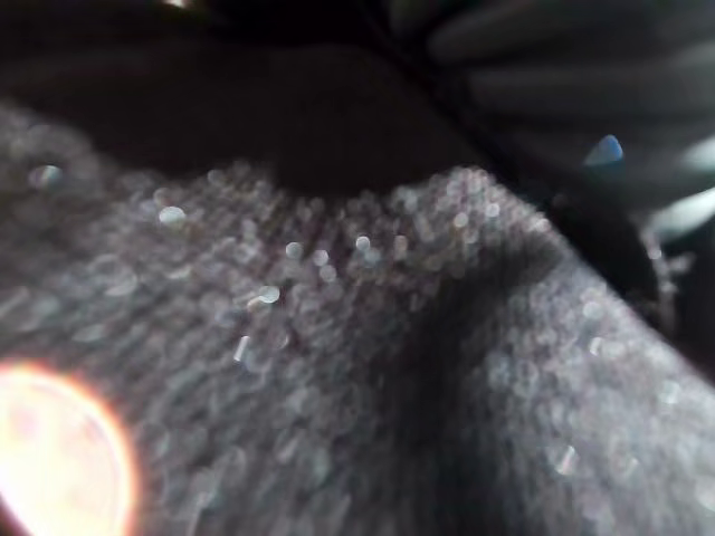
What's the distance to point x=392, y=373 from the camera position? A rough figure will do. Tell me briefly.
I'd estimate 7 centimetres.
Which is closer to the camera if you compare point x=582, y=497 and point x=49, y=219? Tell me briefly.
Point x=582, y=497 is the nearer one.
please estimate depth for point x=51, y=362
A rough figure will do. Tell me briefly.
Around 6 centimetres.
Kindly provide the distance between point x=51, y=362 and point x=360, y=433. A rough figure will do. Tell me briefly.
I'd say 6 centimetres.
